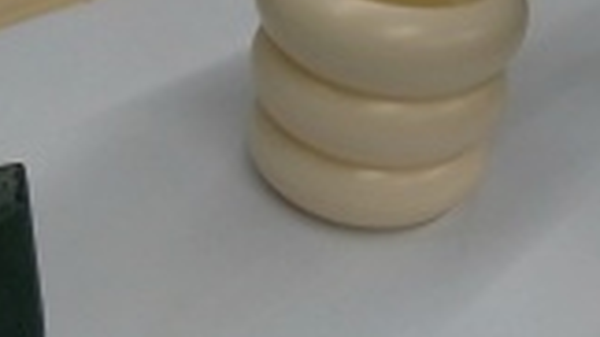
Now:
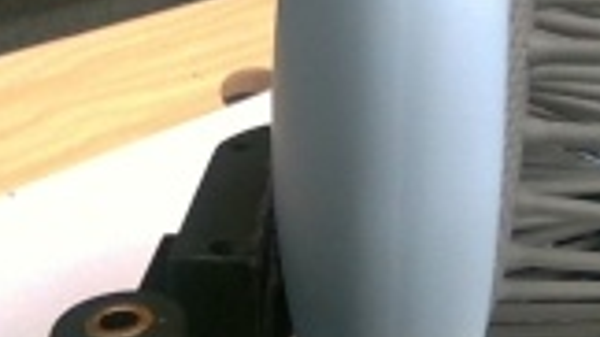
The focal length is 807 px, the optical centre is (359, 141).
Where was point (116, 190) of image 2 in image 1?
out of view
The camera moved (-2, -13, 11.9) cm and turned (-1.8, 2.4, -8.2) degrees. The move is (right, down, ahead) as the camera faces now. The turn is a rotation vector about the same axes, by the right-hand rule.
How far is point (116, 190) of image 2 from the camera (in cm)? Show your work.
Match in image 1: out of view, so can't triangulate
Estimated depth ≈ 31.7 cm
